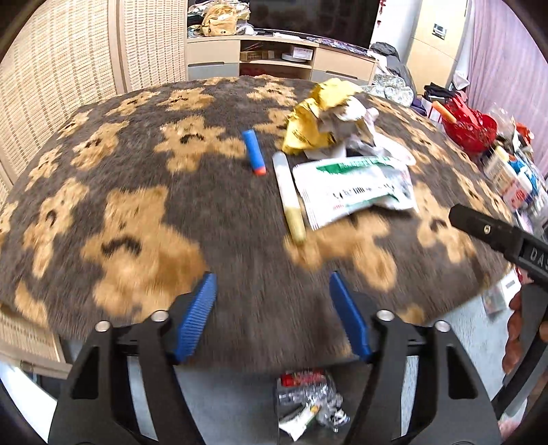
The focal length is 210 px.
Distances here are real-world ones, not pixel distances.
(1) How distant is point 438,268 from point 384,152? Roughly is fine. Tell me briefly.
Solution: Around 0.16 m, point to point.
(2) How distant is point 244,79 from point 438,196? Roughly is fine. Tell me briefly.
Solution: Around 0.45 m, point to point.
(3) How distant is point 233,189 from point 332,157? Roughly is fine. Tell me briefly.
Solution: Around 0.11 m, point to point.
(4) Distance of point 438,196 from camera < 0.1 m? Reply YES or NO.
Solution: NO
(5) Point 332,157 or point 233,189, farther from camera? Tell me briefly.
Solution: Probably point 332,157.
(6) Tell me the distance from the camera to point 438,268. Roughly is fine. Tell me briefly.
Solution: Looks like 0.16 m.
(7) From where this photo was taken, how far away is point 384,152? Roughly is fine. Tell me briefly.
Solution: That's 0.23 m.
